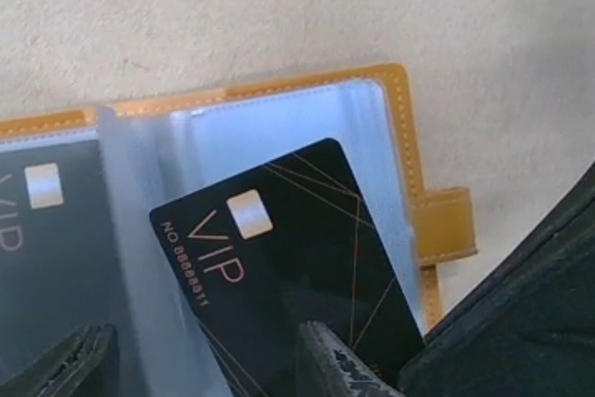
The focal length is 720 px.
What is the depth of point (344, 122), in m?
0.201
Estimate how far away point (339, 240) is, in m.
0.171
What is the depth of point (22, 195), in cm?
18.3
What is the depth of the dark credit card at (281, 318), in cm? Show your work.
Real span ≈ 4.8 cm
Edge pixels: (213, 349), (391, 270)
Span in the image = √((391 - 213)² + (349 - 270)²) = 195 px
Distance from the camera = focal length × real span / span in the image = 720 × 4.8 / 195 = 17.7 cm
